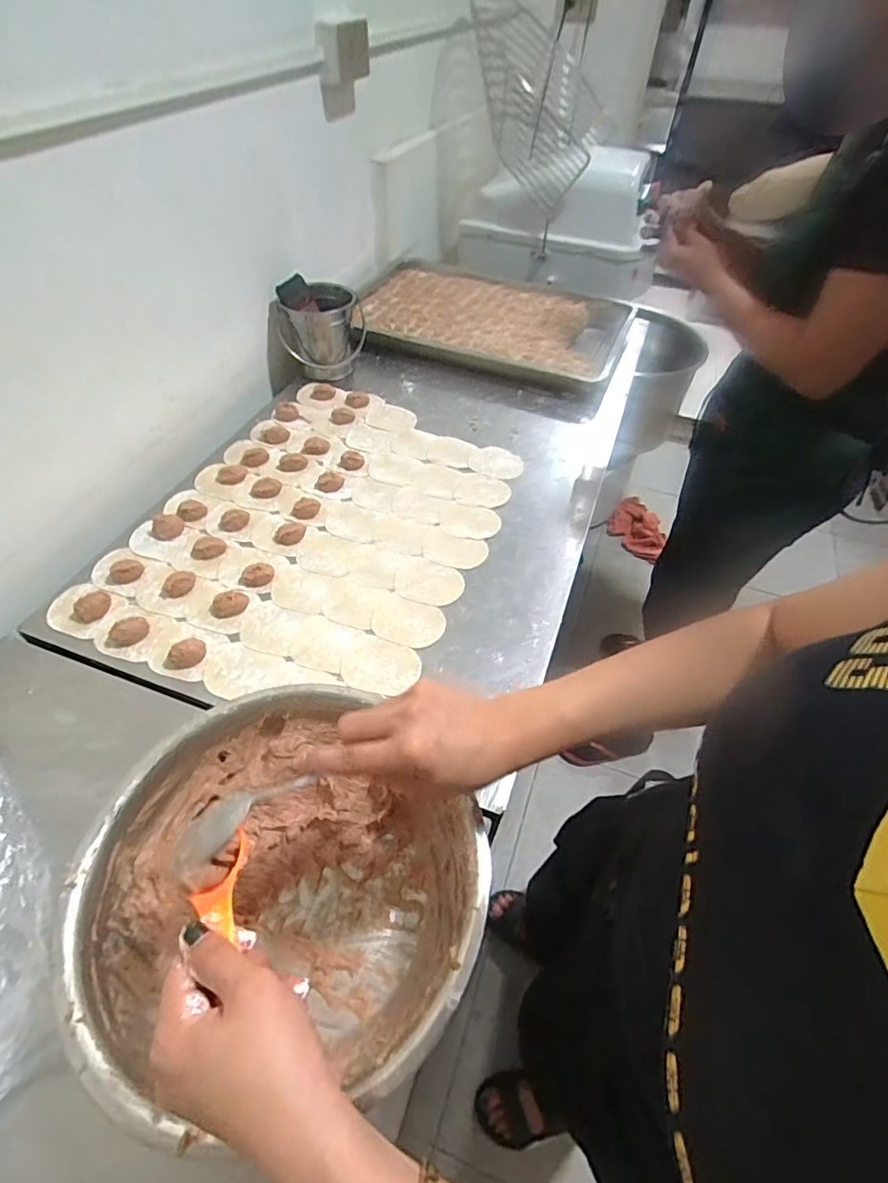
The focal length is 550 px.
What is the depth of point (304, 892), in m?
0.375
